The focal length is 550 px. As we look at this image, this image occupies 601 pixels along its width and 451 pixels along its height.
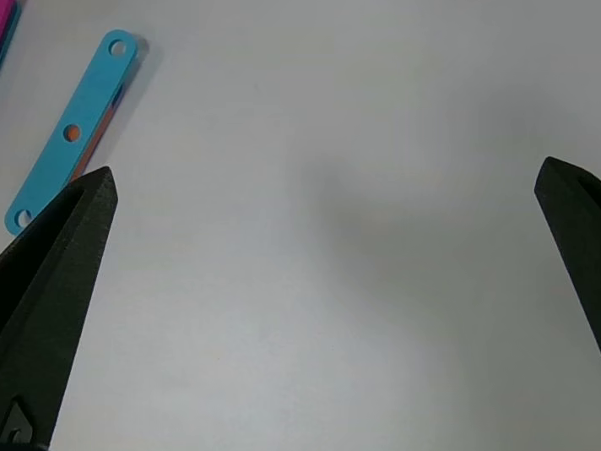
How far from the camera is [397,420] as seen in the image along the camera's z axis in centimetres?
25.6

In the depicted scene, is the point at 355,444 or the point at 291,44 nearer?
the point at 355,444

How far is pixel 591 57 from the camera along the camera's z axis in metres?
0.26

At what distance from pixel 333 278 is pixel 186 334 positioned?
78 millimetres

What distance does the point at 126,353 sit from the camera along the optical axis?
0.27 m

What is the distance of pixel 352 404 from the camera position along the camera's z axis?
10.20 inches

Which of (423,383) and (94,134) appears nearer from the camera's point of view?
(423,383)

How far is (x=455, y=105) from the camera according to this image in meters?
0.27

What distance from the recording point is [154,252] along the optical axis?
0.28 m

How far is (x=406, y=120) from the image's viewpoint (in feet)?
0.88

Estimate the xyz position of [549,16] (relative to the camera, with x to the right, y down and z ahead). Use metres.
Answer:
(0.121, -0.102, 0.267)

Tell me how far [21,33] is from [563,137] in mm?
291

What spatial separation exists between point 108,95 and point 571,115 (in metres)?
0.23

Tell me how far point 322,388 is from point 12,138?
0.21 m

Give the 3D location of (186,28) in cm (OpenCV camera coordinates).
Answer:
(-6.1, -10.5, 28.7)

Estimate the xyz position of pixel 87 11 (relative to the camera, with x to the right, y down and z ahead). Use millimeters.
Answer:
(-118, -118, 295)

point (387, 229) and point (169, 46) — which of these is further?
point (169, 46)

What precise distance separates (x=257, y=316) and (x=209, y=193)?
0.215ft

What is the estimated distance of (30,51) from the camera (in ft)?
0.97

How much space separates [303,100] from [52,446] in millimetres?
214

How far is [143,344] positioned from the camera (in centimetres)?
27.3
